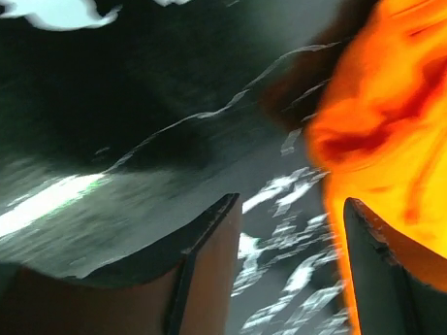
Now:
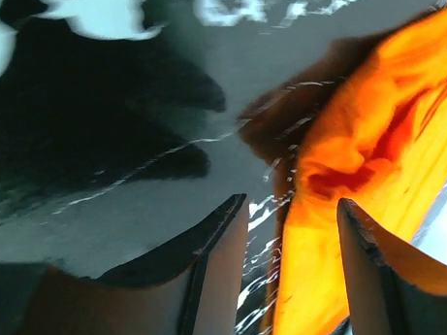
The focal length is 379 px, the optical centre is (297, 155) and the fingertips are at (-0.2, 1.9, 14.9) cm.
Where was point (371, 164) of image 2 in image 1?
[394, 124]
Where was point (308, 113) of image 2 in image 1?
[320, 79]
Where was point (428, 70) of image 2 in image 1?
out of view
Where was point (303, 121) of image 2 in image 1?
[315, 88]
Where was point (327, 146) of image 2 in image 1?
[334, 110]
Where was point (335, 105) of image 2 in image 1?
[340, 67]
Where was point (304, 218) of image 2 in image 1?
[345, 190]
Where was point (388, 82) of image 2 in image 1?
[398, 35]
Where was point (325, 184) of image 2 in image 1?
[340, 149]
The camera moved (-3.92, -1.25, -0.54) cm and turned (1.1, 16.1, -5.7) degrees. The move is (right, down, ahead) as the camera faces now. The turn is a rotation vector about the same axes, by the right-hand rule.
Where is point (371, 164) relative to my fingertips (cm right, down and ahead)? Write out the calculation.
Same point in image 1: (394, 124)
Lens distortion: small
With the camera's turn undone = (394, 124) rotated by (-1.1, -16.1, 5.7) degrees = (288, 136)
Parallax in x = 288 − 371 = -83 px
Pixels from centre = 288 − 297 = -9 px
Depth = (focal length × move right − pixels from centre × move ahead) ÷ parallax = (379 × (-3.92) − (-9) × (-0.54)) ÷ (-83) = (-1485.68 − 4.86) ÷ (-83) = -1490.54 ÷ (-83) = 18.0 cm
Right of the camera = (x − centre x) × depth ÷ focal length = (371 − 297) × 18.0 ÷ 379 = 3.5 cm
Down from the camera = (y − centre y) × depth ÷ focal length = (164 − 155) × 18.0 ÷ 379 = 0.4 cm
Offset = (right, down, depth) − fingertips = (3.5, 0.4, 18.0) − (-0.2, 1.9, 14.9) = (3.7, -1.5, 3.1) cm
Between the fingers? no
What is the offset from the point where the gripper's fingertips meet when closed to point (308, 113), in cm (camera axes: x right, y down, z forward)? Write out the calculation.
Same point in image 1: (320, 79)
Lens distortion: small
With the camera's turn undone = (320, 79) rotated by (-1.1, -16.1, 5.7) degrees = (220, 82)
Parallax in x = 220 − 308 = -88 px
Pixels from centre = 220 − 297 = -77 px
Depth = (focal length × move right − pixels from centre × move ahead) ÷ parallax = (379 × (-3.92) − (-77) × (-0.54)) ÷ (-88) = (-1485.68 − 41.58) ÷ (-88) = -1527.26 ÷ (-88) = 17.4 cm
Right of the camera = (x − centre x) × depth ÷ focal length = (308 − 297) × 17.4 ÷ 379 = 0.5 cm
Down from the camera = (y − centre y) × depth ÷ focal length = (113 − 155) × 17.4 ÷ 379 = -1.9 cm
Offset = (right, down, depth) − fingertips = (0.5, -1.9, 17.4) − (-0.2, 1.9, 14.9) = (0.7, -3.8, 2.5) cm
Between the fingers? no
